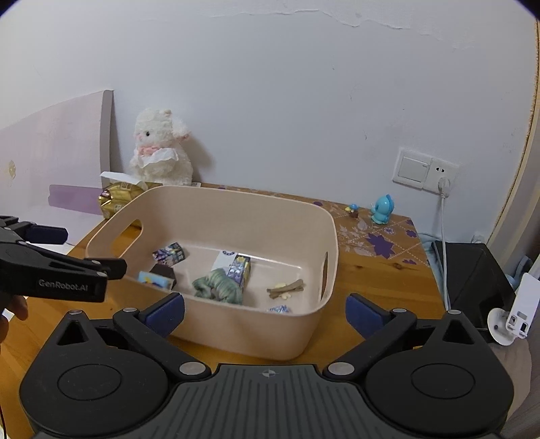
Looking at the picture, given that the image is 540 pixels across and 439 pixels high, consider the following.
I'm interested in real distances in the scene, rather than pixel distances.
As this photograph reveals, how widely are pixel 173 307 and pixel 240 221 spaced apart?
299 millimetres

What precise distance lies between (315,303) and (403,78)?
50.2 centimetres

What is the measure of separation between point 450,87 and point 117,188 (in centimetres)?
79.6

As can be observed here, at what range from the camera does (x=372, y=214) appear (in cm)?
59.1

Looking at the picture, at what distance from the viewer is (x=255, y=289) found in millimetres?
379

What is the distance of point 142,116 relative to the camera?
1.614 ft

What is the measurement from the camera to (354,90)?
462 millimetres

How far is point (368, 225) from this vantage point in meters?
0.549

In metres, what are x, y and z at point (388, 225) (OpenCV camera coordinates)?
(0.289, -0.031, 0.558)

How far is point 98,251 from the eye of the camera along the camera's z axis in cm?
27.6

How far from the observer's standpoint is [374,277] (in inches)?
16.41

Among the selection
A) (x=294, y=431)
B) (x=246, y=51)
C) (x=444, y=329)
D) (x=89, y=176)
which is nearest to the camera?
(x=294, y=431)

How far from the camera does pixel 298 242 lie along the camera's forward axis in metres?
0.399

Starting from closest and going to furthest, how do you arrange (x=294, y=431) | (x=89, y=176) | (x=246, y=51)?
(x=294, y=431), (x=246, y=51), (x=89, y=176)

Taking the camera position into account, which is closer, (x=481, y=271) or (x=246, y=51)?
(x=246, y=51)

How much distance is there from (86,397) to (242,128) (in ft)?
2.004

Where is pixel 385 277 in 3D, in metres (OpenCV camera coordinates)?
(0.211, 0.069, 0.417)

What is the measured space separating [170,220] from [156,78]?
0.416 m

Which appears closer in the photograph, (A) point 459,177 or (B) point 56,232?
(B) point 56,232

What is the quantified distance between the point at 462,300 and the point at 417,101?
501 mm

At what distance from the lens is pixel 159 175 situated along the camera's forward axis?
1.750 ft

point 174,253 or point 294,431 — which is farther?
point 174,253

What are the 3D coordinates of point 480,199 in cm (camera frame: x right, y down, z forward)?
(58.4, -10.8, 50.8)
